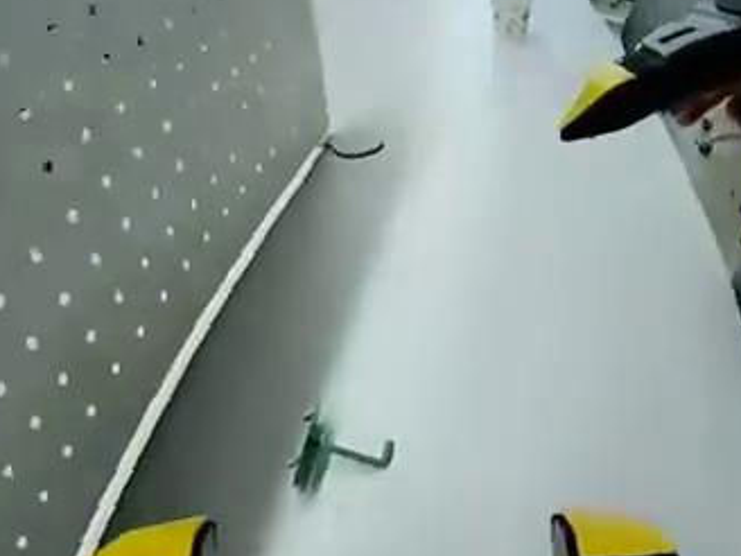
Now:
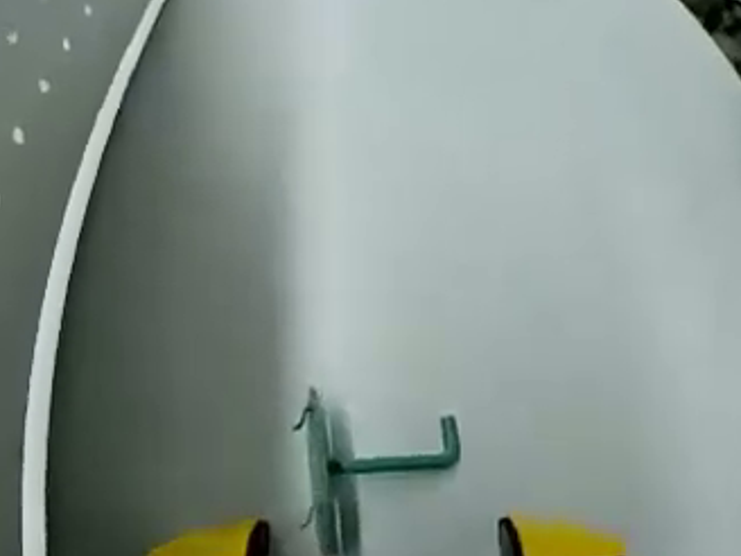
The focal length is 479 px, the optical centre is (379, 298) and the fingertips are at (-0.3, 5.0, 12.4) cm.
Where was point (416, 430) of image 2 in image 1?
[372, 442]
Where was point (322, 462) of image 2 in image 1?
[311, 432]
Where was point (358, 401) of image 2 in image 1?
[351, 416]
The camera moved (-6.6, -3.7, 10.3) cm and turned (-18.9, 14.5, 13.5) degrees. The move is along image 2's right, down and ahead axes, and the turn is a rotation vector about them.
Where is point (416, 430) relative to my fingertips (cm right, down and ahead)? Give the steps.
In image 1: (372, 442)
Lens distortion: small
With the camera's turn undone = (372, 442) rotated by (18.9, -14.5, -13.5) degrees = (266, 294)
Shift in x = 266 − 416 = -150 px
Pixels from centre = 266 − 379 = -113 px
Depth = (focal length × move right − pixels from centre × move ahead) / shift = (479 × (-6.6) − (-113) × 10.3) / (-150) = (-3161.4 − (-1163.9)) / (-150) = -1997.5 / (-150) = 13.3 cm
Right of the camera ≈ 1.1 cm
Down from the camera ≈ 3.8 cm
Offset = (right, down, depth) − fingertips = (1.1, 3.8, 13.3) − (-0.3, 5.0, 12.4) = (1.4, -1.2, 0.9) cm
Would the fingertips close on that exact spot? maybe
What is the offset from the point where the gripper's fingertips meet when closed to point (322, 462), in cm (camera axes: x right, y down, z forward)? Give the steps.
In image 1: (311, 432)
Lens distortion: small
With the camera's turn undone = (311, 432) rotated by (18.9, -14.5, -13.5) degrees = (202, 301)
Shift in y = 301 − 462 = -161 px
Pixels from centre = 301 − 298 = 3 px
Depth = (focal length × move down − pixels from centre × move ahead) / shift = (479 × (-3.7) − 3 × 10.3) / (-161) = (-1772.3 − 30.9) / (-161) = -1803.2 / (-161) = 11.2 cm
Right of the camera ≈ -1.4 cm
Down from the camera ≈ 4.0 cm
Offset = (right, down, depth) − fingertips = (-1.4, 4.0, 11.2) − (-0.3, 5.0, 12.4) = (-1.1, -1.0, -1.2) cm
Would the fingertips close on that exact spot? maybe
